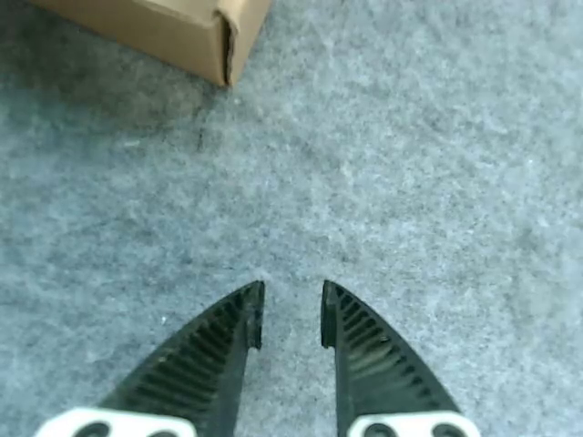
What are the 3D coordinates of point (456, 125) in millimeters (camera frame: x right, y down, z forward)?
(56, -34, 149)

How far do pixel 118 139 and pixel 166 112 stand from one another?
0.017m

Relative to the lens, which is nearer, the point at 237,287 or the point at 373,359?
the point at 373,359

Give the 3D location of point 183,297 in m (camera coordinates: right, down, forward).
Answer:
(-0.037, 0.025, 0.129)

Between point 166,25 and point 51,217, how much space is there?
68 mm

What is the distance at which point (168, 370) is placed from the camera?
8.5 centimetres

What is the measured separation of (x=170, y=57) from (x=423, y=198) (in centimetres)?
9.5

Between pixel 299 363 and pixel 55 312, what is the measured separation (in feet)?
0.248

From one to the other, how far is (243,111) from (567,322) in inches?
5.37

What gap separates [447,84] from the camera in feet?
0.491

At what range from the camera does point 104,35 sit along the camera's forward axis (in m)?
0.133

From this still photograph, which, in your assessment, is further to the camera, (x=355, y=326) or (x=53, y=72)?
(x=53, y=72)

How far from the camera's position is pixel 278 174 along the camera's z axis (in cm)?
13.7

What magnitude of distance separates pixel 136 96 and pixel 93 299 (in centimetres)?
6.6

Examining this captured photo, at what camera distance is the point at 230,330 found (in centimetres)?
10.1

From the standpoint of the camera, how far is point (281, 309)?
5.24 inches

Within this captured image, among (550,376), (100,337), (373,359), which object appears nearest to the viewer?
(373,359)

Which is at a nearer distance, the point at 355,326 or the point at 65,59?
the point at 355,326

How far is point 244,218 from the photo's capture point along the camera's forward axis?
0.440 feet

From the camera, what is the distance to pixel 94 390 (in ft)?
0.402

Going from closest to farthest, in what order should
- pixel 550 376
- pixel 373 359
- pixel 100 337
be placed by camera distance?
pixel 373 359 < pixel 100 337 < pixel 550 376

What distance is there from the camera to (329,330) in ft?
0.358

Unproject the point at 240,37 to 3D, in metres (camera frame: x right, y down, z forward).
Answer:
(-0.016, -0.048, 0.110)
